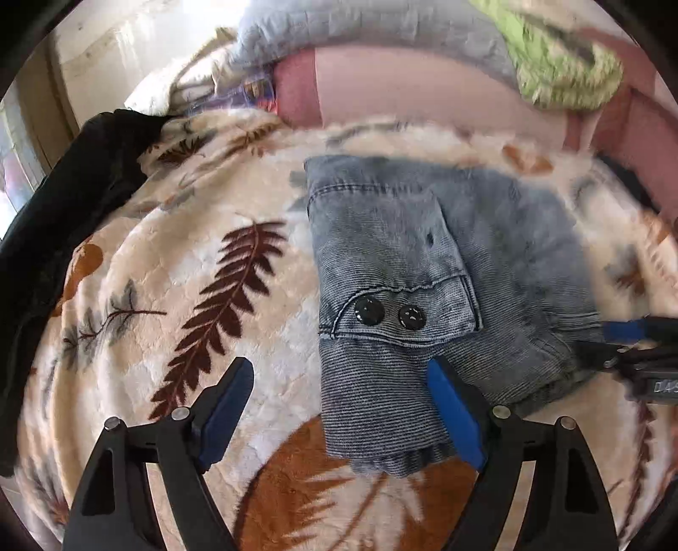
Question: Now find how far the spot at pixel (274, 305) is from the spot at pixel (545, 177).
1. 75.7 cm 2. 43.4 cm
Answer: 2. 43.4 cm

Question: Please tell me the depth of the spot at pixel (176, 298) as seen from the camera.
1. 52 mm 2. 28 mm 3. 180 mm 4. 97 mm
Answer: 3. 180 mm

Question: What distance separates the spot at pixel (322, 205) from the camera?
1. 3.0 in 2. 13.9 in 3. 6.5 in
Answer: 3. 6.5 in

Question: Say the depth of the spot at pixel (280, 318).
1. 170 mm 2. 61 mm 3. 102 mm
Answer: 1. 170 mm

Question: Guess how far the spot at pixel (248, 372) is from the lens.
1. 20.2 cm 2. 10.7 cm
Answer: 2. 10.7 cm

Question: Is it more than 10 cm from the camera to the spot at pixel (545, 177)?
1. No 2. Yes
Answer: 2. Yes

